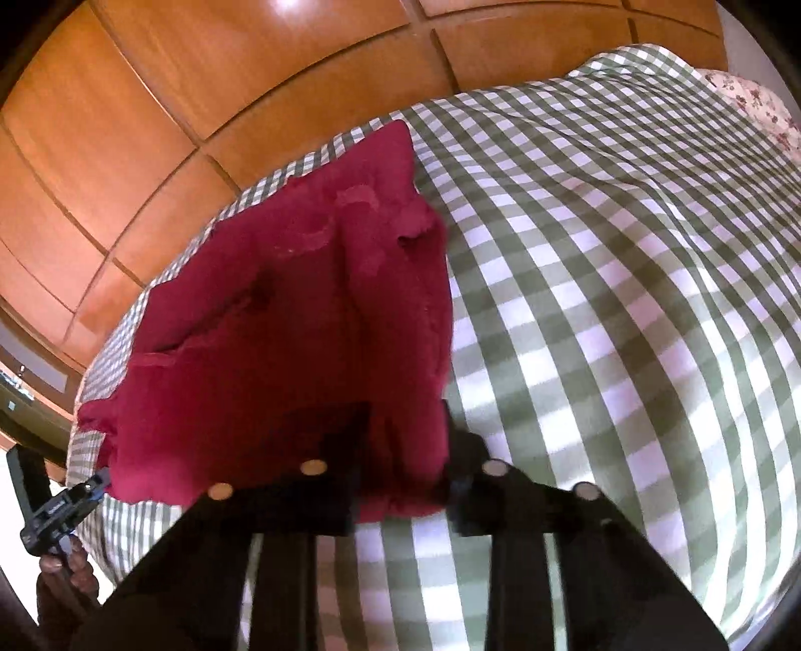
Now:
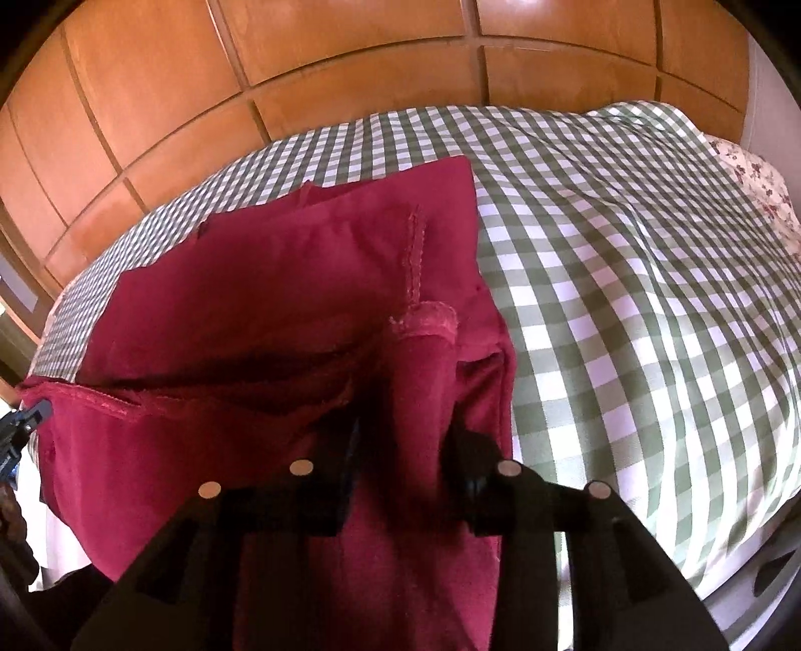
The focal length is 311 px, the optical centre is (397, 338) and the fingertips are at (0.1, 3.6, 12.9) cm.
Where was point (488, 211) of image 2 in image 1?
[479, 238]
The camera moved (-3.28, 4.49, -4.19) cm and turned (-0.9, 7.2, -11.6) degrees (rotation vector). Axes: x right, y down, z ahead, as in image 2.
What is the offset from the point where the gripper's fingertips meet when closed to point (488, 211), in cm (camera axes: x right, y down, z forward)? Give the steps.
Match in image 1: (479, 238)
Lens distortion: too large to triangulate
Estimated depth: about 22.1 cm
Right of the camera: about 7.1 cm
Down from the camera: about -10.0 cm
Offset = (right, down, depth) - fingertips = (7.1, -10.0, 22.1) - (0.1, 3.6, 12.9) = (7.0, -13.6, 9.2) cm
Between the fingers? no
